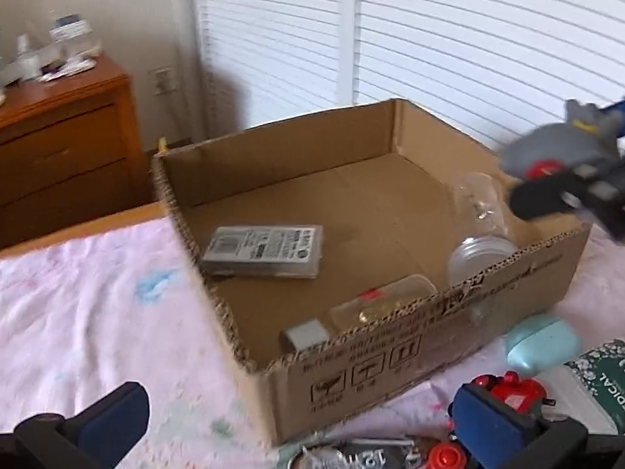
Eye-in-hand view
left or right: which way does the green-white pack seen at (614, 389) go to reach the labelled flat pack seen at (266, 252)?
a. left b. right
a. left
If someone dragged the labelled flat pack seen at (266, 252) to the green-white pack seen at (614, 389), would that drag bring the object closer to the camera or farther from it?
a. closer b. farther
a. closer
Taking the labelled flat pack seen at (266, 252) as the starting point, is the green-white pack seen at (614, 389) up or down in the frame?
a. down b. up
a. down
